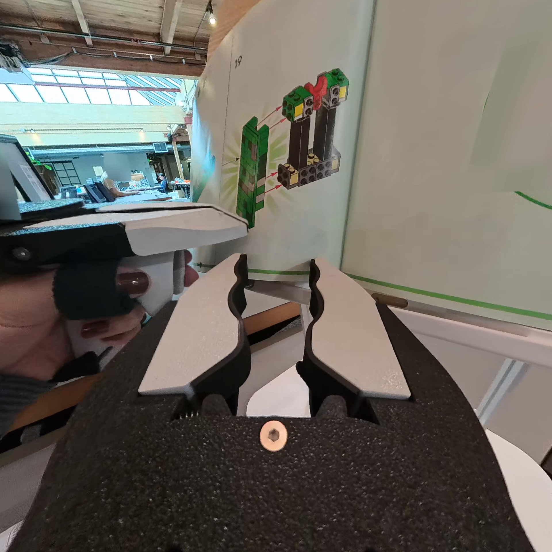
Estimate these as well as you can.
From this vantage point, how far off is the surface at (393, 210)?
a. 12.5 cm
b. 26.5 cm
a

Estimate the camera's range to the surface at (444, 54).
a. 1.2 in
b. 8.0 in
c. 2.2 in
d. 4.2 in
d

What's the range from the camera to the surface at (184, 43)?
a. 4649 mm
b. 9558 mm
a

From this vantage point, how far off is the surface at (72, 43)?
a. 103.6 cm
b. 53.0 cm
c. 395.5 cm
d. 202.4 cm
c

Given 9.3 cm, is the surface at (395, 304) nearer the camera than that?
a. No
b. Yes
a

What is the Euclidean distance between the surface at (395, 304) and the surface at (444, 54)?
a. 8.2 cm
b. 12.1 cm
b

